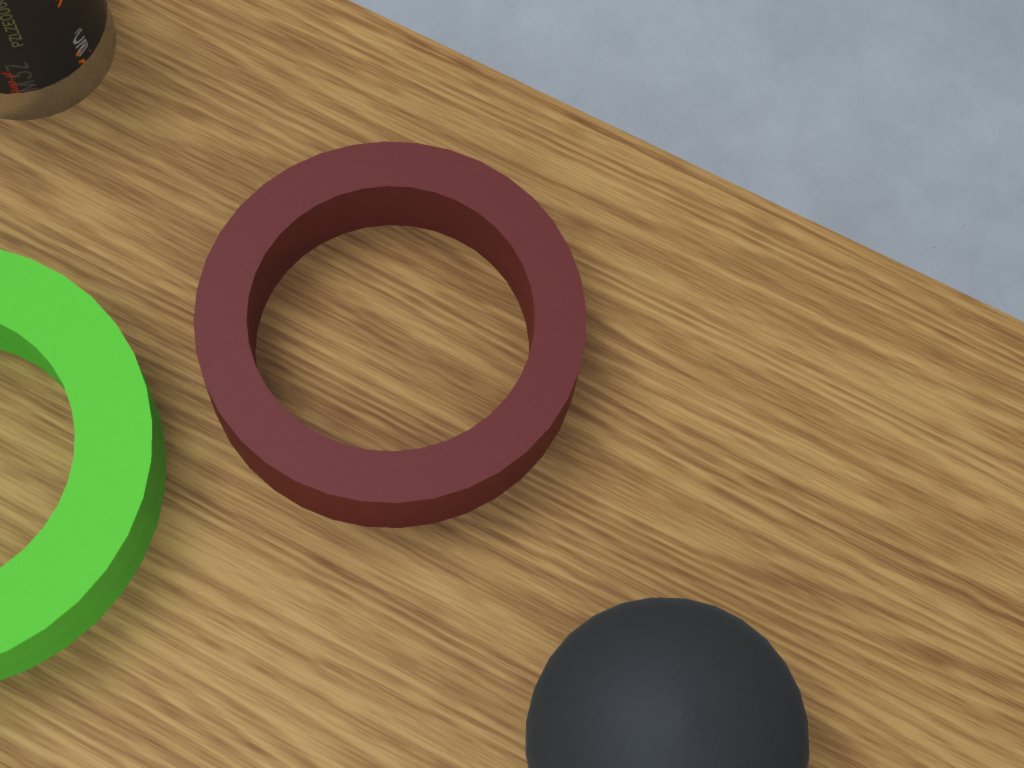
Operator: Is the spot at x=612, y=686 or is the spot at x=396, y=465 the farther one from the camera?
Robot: the spot at x=396, y=465
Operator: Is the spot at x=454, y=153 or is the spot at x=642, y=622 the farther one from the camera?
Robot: the spot at x=454, y=153
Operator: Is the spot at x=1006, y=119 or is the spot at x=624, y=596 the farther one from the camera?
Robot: the spot at x=1006, y=119
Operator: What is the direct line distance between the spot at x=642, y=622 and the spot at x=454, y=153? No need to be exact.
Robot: 0.15 m
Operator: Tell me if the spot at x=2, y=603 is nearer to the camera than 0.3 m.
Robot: nope
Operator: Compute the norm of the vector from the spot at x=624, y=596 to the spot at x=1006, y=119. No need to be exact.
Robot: 0.53 m
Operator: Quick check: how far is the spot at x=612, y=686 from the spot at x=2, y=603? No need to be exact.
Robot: 0.15 m
